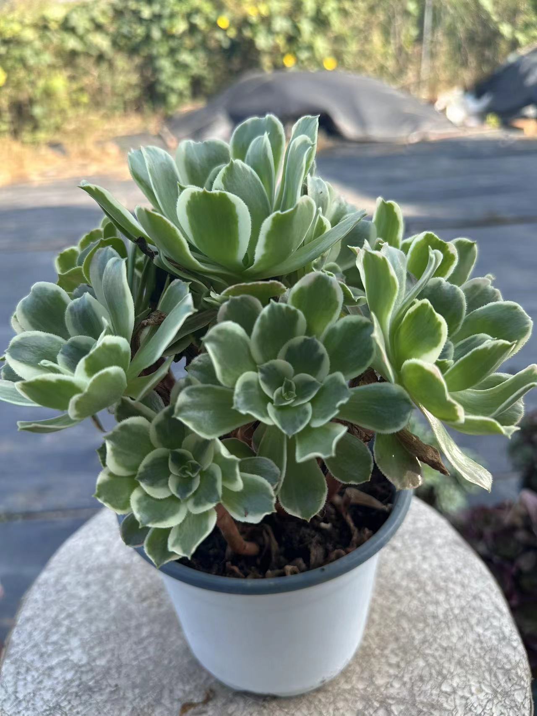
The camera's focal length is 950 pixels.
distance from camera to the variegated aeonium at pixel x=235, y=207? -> Roughly 36.0 cm from the viewpoint.
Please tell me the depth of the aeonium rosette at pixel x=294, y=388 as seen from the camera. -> Depth: 36.4 cm.
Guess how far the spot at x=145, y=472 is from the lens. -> Its depth is about 37.2 cm.
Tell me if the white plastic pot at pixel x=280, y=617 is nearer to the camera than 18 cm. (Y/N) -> N
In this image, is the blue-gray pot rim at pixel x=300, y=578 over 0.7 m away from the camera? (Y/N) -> N
